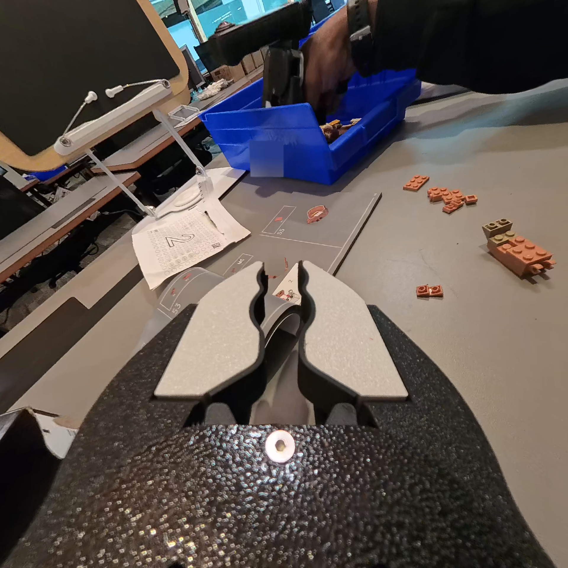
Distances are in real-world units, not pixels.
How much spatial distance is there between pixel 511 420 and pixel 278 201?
12.60 inches

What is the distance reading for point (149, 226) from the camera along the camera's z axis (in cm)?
45.3

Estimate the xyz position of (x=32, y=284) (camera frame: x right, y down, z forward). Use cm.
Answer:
(-134.4, 0.1, 127.1)

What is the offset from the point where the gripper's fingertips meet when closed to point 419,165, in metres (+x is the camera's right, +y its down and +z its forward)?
(0.162, -0.131, 0.142)

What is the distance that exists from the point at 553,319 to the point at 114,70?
0.601m

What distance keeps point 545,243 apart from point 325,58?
30.5 cm

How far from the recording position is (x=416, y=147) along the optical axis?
311mm

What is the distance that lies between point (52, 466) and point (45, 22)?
0.532 metres

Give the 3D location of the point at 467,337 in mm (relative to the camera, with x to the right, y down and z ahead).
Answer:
(117, 34, 153)

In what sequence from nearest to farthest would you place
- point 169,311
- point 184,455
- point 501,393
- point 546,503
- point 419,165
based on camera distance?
1. point 184,455
2. point 546,503
3. point 501,393
4. point 169,311
5. point 419,165

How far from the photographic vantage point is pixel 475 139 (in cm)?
27.8

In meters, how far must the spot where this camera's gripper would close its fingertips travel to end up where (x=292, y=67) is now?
0.300

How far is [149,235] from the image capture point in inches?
14.00

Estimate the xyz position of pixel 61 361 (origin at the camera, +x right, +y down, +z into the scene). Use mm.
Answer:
(-267, 93, 285)

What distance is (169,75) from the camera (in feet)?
1.383

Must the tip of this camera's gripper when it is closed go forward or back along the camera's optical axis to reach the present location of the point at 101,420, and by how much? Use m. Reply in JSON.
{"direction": "back", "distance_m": 0.086}

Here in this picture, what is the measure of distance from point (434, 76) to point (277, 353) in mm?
365

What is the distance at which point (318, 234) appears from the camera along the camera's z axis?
0.873ft

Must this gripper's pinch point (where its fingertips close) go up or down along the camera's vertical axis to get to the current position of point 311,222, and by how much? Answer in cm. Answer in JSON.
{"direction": "up", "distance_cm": 6.3}

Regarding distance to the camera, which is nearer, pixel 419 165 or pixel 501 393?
pixel 501 393

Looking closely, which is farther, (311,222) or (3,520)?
(311,222)

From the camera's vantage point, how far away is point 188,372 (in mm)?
68

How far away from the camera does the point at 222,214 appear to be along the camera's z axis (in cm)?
36.9

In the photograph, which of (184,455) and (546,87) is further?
(546,87)

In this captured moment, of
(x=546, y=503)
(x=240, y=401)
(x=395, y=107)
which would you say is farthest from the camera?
(x=395, y=107)

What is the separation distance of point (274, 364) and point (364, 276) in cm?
10.8

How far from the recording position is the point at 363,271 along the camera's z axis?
21.5 cm
